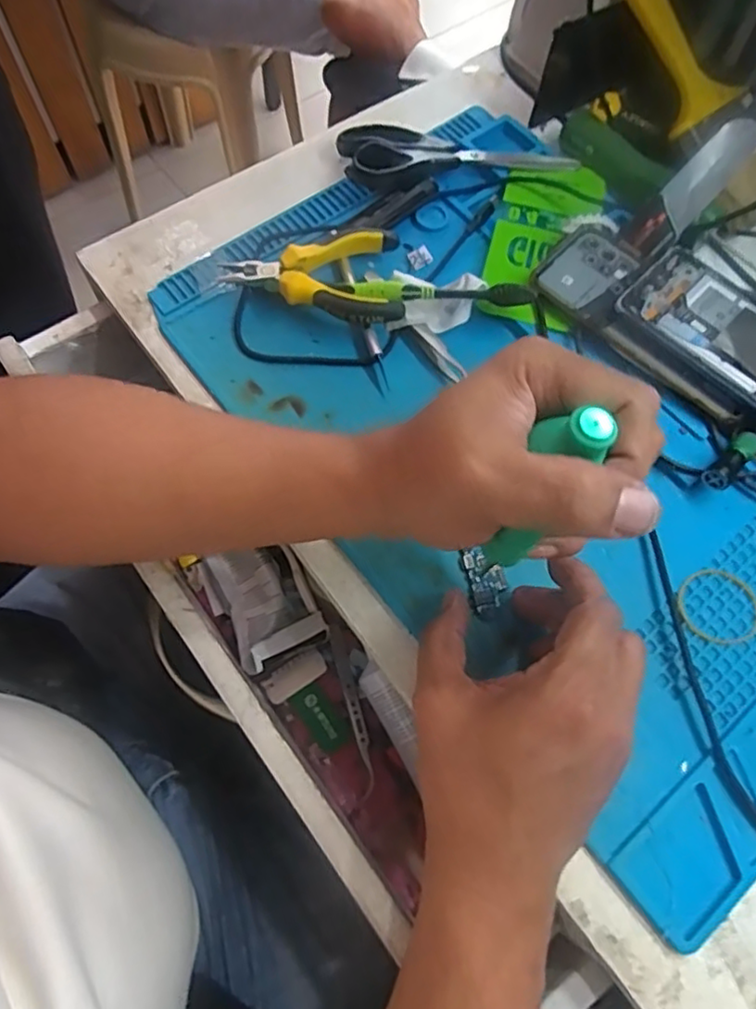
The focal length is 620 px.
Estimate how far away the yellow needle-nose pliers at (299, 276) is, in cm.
41.0
